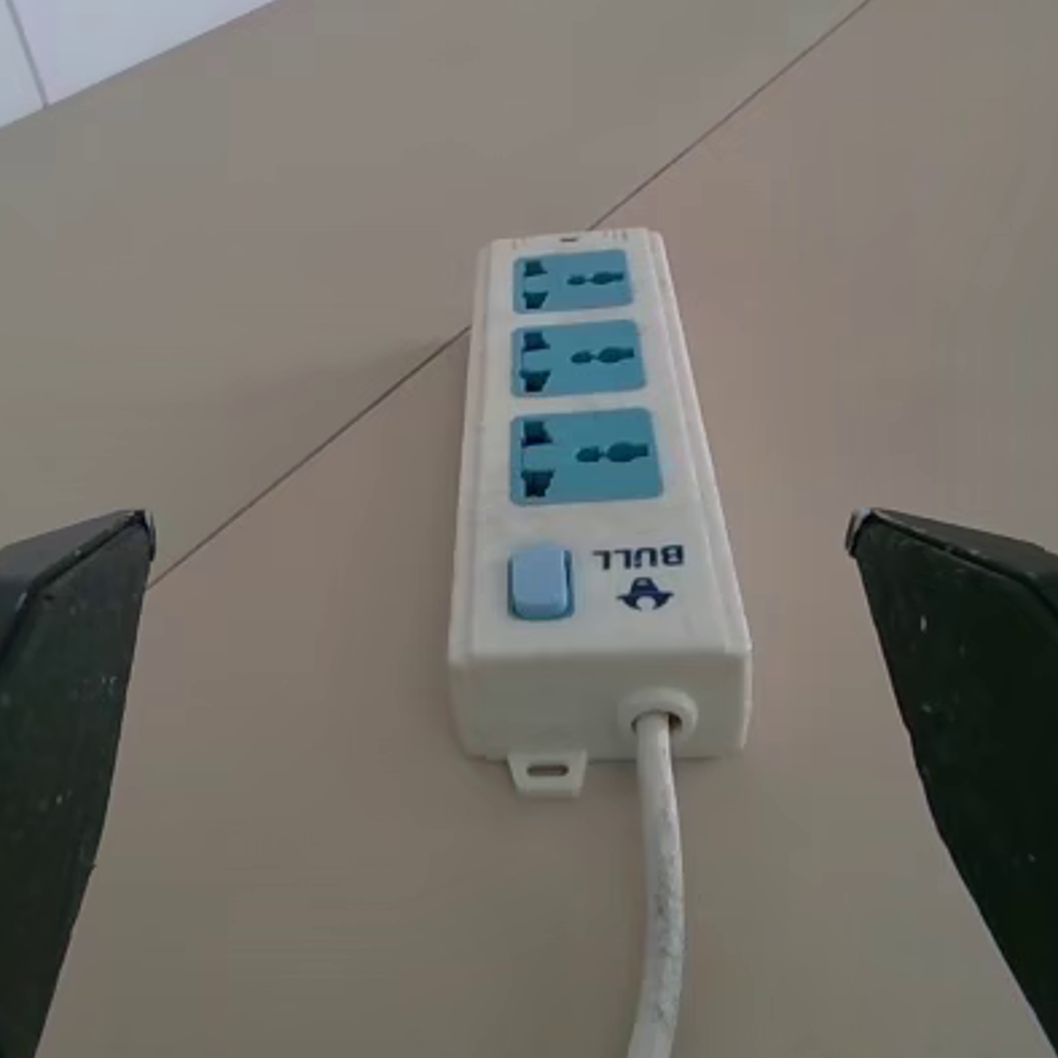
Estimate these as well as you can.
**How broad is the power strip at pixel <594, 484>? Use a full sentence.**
The breadth of the power strip at pixel <594, 484> is about 53 millimetres.

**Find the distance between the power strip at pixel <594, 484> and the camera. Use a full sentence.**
The power strip at pixel <594, 484> has a depth from the camera of 226 millimetres.

